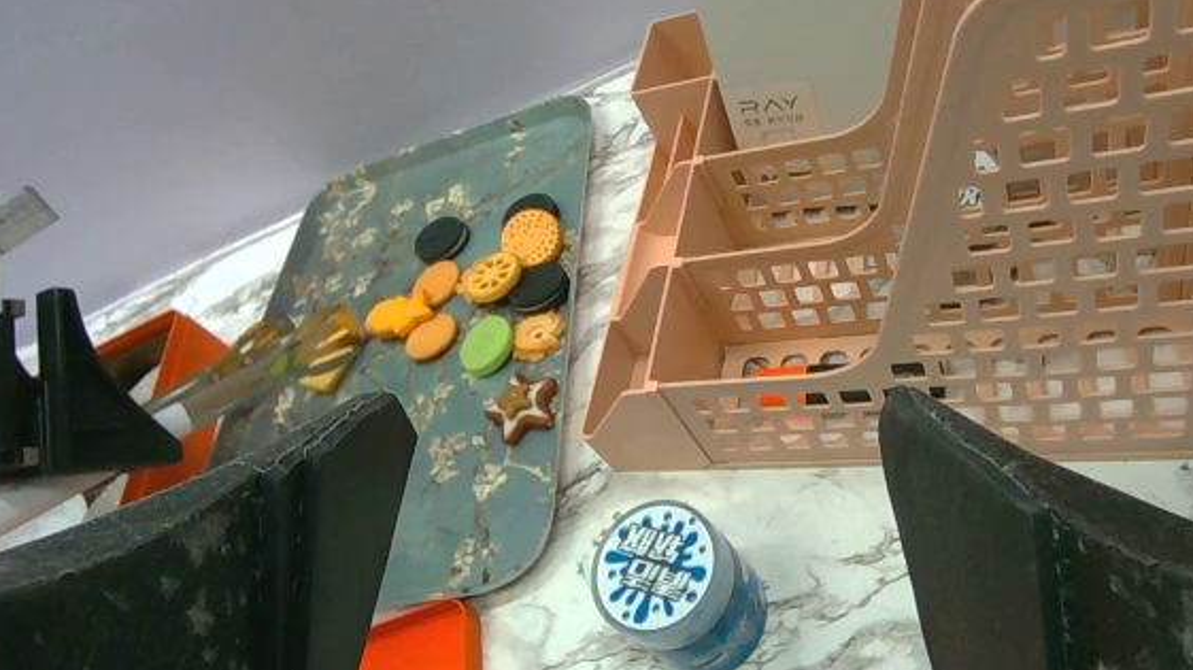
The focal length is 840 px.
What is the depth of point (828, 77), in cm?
49.0
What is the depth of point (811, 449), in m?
0.439
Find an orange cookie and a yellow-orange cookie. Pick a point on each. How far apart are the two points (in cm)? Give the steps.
Orange cookie: pixel (494, 275), depth ≈ 61.0 cm
Yellow-orange cookie: pixel (530, 232), depth ≈ 63.1 cm
Difference across the image ≈ 4.0 cm
Depth difference = 63.1 − 61.0 = 2.1 cm
Total distance = √(difference across the image² + depth difference²) = √(4.0² + 2.1²) = 4.5 cm
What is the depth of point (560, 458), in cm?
52.2
